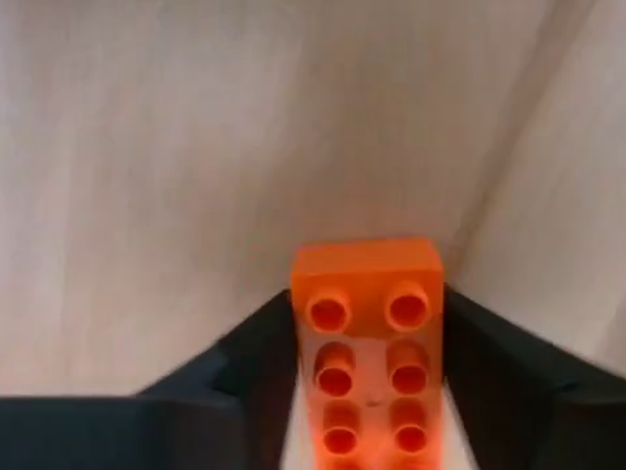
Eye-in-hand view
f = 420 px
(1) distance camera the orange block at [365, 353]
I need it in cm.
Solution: around 9.3 centimetres
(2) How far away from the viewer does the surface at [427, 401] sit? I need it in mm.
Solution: around 95 millimetres
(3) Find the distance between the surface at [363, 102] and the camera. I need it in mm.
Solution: around 93 millimetres
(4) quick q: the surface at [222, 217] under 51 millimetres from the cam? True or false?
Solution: false
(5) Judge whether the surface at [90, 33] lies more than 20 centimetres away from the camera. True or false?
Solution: false
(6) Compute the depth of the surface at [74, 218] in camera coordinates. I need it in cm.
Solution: around 10.9 centimetres
